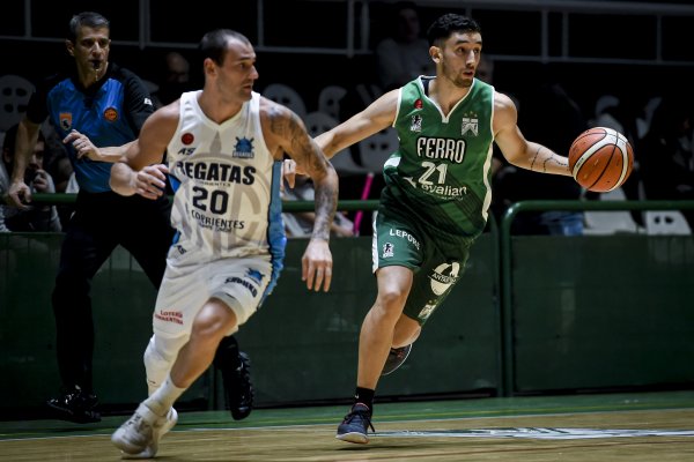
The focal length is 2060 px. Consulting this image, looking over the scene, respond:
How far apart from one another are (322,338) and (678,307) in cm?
348

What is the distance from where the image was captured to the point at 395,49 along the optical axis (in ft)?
63.1

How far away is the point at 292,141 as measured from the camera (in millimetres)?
10496

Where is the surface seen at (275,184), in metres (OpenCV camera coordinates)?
(-0.37, -0.24, 10.63)

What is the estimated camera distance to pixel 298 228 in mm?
17286

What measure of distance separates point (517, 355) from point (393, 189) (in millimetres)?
5035

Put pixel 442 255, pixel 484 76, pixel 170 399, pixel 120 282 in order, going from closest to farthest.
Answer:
1. pixel 170 399
2. pixel 442 255
3. pixel 120 282
4. pixel 484 76

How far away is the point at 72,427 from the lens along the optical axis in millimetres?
13932

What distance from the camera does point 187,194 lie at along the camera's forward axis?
1051 cm

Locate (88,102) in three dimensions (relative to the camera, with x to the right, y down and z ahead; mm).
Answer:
(-1754, -875, 13957)

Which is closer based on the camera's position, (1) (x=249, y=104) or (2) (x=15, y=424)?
(1) (x=249, y=104)

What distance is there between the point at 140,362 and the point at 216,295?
5.68 metres

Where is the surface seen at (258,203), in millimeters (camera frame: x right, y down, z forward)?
(-452, -139, 10508)

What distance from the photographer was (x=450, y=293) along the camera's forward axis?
1695cm

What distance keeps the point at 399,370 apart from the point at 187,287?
6.57 meters

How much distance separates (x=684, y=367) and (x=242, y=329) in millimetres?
4301

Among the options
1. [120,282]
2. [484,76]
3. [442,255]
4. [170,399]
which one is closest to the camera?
[170,399]

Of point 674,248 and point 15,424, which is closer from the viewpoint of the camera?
point 15,424

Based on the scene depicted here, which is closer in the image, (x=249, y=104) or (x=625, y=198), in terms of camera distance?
(x=249, y=104)

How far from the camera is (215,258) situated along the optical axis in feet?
34.1

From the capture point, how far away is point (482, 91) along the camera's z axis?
41.2 ft

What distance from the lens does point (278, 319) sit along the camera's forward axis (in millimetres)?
16273

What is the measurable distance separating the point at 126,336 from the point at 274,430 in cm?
289
